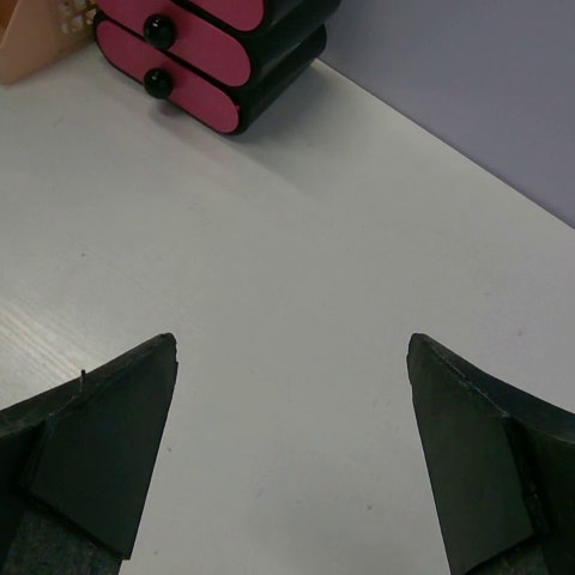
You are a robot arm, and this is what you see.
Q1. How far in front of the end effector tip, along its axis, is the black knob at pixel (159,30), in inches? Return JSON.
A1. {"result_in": 14.4}

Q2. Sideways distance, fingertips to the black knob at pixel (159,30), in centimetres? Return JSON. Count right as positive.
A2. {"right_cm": -13.1}

